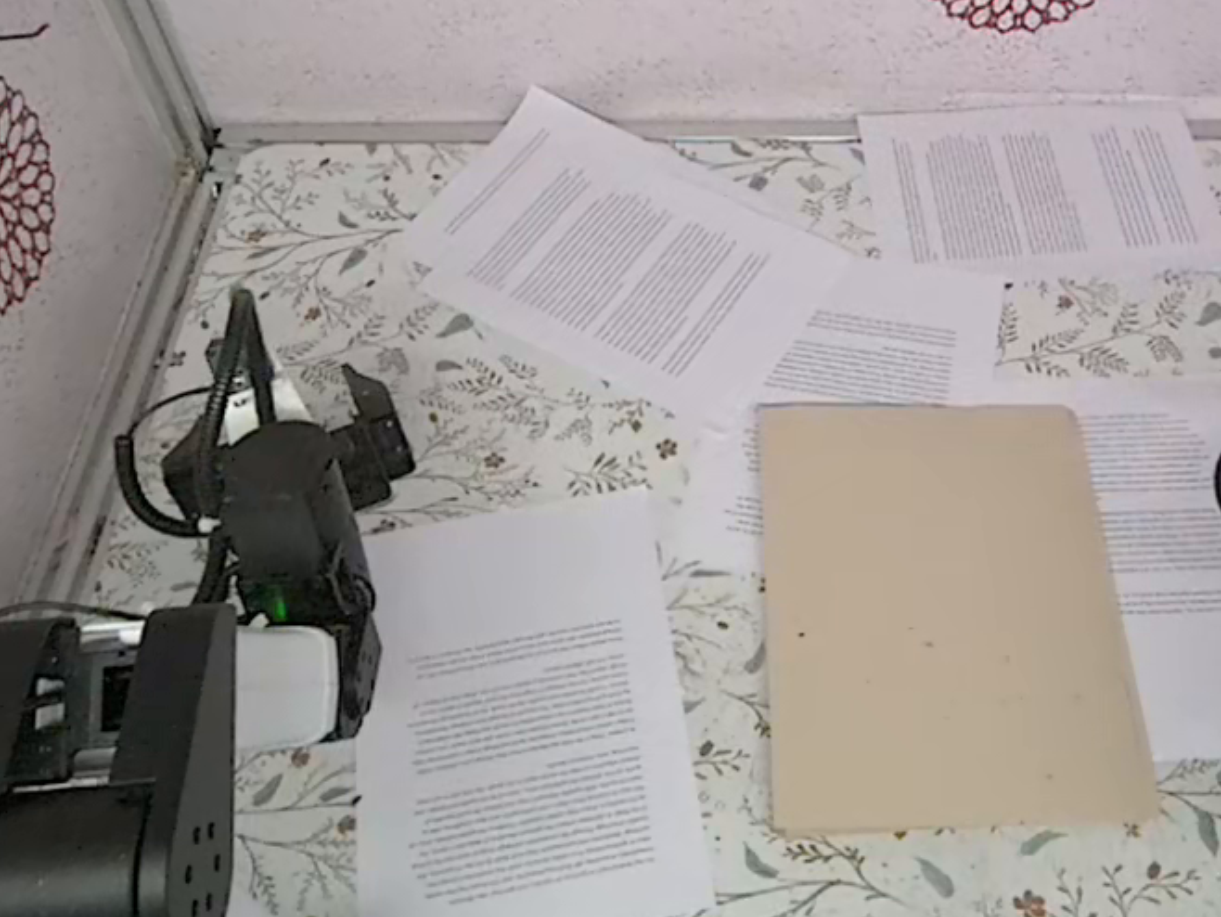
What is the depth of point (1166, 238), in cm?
116.7
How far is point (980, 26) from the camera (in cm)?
121.1
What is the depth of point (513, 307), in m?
1.117
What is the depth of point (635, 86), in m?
1.250
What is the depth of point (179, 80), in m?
1.210
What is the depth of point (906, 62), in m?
1.237
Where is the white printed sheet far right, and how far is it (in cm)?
(1090, 193), 119.4 cm
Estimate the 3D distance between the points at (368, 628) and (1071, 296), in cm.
62.1
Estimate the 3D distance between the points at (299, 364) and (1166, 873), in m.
0.718
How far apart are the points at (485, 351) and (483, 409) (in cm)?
5.3
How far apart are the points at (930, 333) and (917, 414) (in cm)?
7.5
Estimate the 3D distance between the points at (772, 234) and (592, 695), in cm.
41.8
